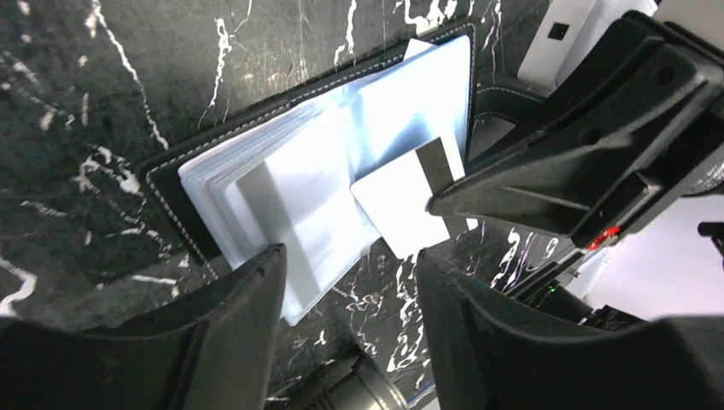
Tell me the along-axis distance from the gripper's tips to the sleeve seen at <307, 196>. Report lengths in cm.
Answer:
Around 2.0 cm to go.
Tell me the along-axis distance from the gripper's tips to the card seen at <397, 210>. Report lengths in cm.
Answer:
Around 4.2 cm to go.
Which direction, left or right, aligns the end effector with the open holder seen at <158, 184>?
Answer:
For the open holder seen at <158, 184>, it's left.
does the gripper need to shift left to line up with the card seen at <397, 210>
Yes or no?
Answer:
No
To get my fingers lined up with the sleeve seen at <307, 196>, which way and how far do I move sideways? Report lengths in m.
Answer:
Should be 0.017 m to the left.
